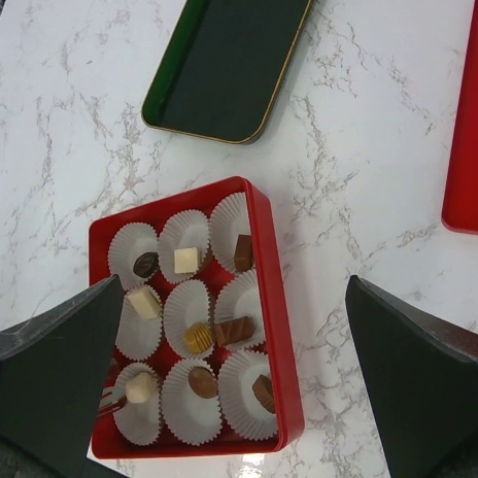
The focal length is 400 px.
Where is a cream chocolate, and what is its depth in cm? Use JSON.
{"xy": [138, 387], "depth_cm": 42.3}
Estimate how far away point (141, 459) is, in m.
0.433
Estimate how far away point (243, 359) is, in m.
0.391
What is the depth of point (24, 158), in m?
0.645
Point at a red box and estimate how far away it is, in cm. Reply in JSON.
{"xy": [278, 323], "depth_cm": 36.7}
